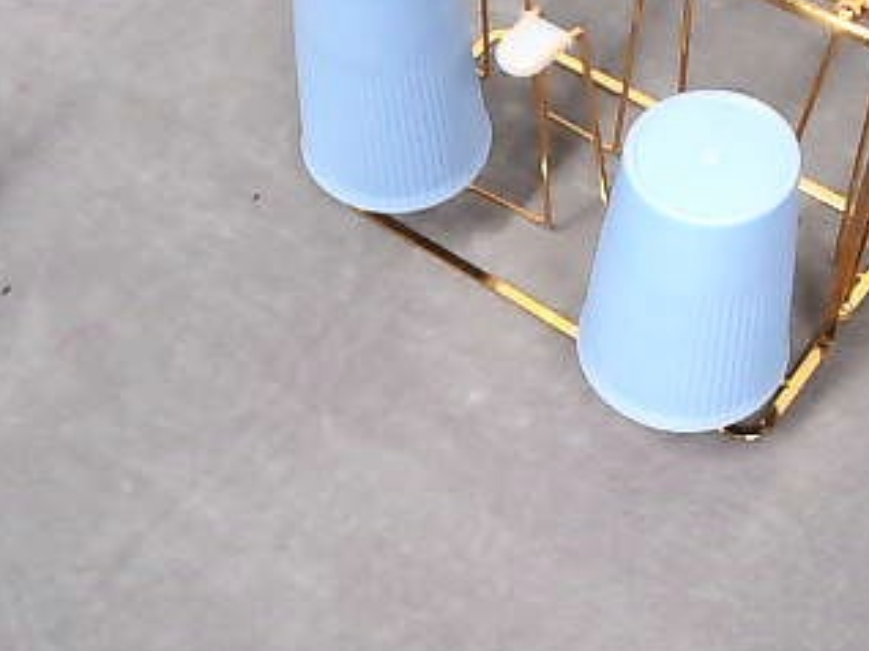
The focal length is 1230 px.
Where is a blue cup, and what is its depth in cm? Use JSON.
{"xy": [394, 116], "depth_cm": 47.0}
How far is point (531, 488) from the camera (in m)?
0.504
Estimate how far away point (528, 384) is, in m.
0.524
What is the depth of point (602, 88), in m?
0.589
